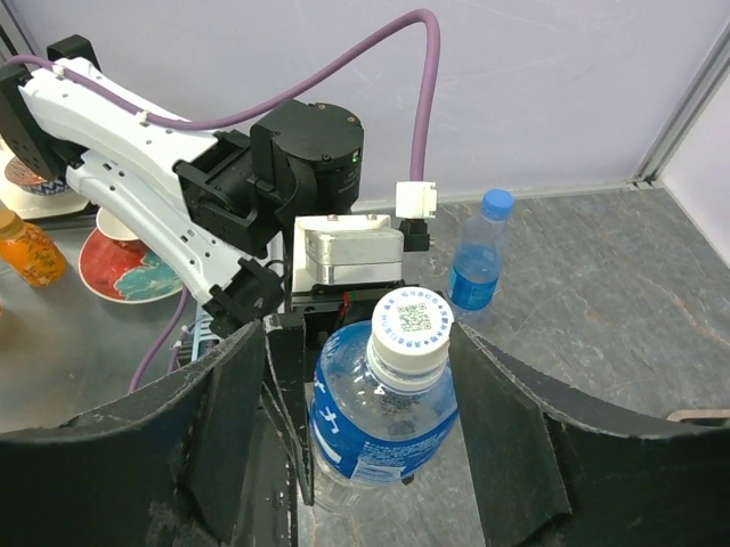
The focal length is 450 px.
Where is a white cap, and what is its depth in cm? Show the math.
Pixel: (412, 318)
Opposite edges: (404, 374), (417, 287)
Apparent size = √((417 − 404)² + (374 − 287)²) = 88 px
Actual size ≈ 3.1 cm
Depth = focal length × actual size ÷ apparent size = 450 × 3.1 ÷ 88 = 15.9 cm
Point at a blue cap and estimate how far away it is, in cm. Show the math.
Pixel: (497, 202)
Opposite edges: (492, 218), (502, 189)
Apparent size = √((502 − 492)² + (218 − 189)²) = 31 px
Actual size ≈ 3.4 cm
Depth = focal length × actual size ÷ apparent size = 450 × 3.4 ÷ 31 = 49.4 cm
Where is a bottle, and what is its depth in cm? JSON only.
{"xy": [383, 401], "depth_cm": 17.5}
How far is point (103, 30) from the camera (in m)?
0.58
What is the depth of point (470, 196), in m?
0.82
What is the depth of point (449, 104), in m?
0.72
